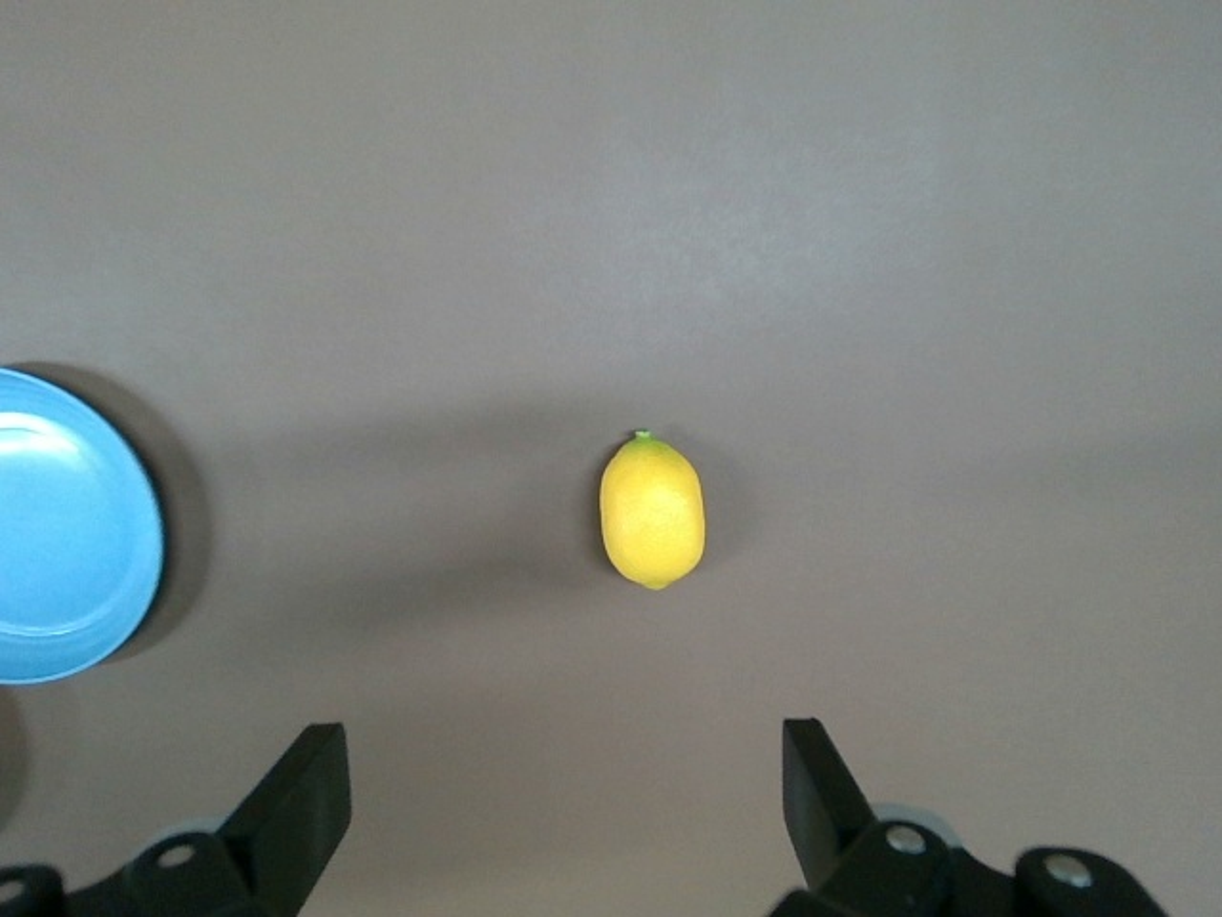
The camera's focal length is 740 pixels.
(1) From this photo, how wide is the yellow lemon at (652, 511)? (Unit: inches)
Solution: 2.4 inches
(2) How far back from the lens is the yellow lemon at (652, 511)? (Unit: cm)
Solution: 41.5 centimeters
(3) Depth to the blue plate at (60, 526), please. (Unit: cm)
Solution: 46.3 centimeters
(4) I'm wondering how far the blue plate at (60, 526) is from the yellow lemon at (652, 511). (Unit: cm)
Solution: 37.6 centimeters
